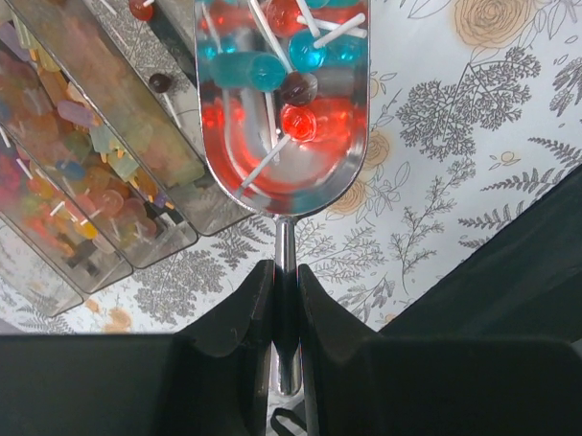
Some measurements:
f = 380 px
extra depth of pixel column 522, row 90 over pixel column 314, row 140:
9.6cm
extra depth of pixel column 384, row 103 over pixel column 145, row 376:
22.0cm
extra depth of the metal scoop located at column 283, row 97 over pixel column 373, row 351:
9.5cm
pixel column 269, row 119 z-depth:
12.8cm
